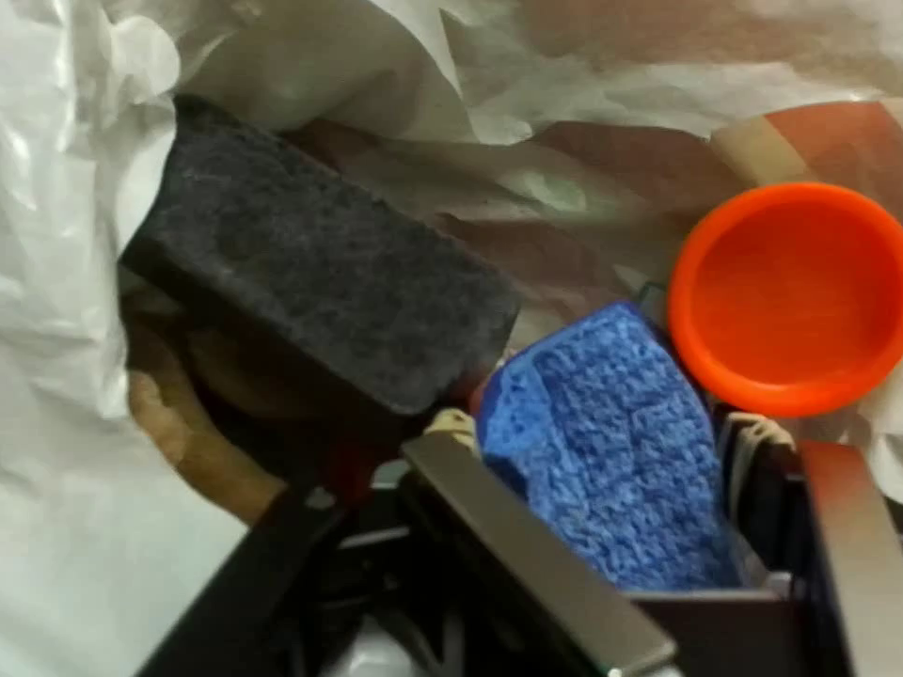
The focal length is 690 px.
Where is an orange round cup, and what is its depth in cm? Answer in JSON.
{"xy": [798, 295], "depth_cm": 15.3}
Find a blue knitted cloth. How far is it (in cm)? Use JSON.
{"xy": [616, 433], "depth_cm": 14.8}
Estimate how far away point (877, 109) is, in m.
0.18
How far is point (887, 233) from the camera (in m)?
0.14
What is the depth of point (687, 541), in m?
0.14
